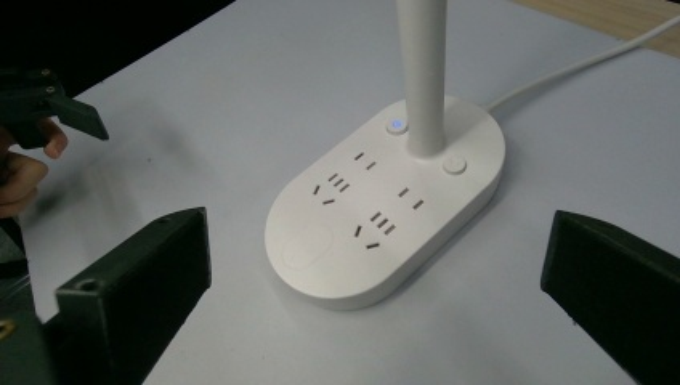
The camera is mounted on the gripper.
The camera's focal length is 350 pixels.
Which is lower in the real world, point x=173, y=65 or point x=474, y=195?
point x=173, y=65

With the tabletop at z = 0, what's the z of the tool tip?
around 12.6 cm

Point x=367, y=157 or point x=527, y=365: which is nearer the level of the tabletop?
point x=527, y=365

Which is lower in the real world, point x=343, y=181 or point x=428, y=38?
point x=343, y=181

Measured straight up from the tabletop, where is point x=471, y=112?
around 2.9 cm

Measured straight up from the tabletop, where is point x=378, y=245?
around 3.0 cm

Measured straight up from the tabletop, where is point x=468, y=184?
around 3.0 cm

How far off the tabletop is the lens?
around 22.4 cm

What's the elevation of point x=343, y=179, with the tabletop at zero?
around 3.0 cm

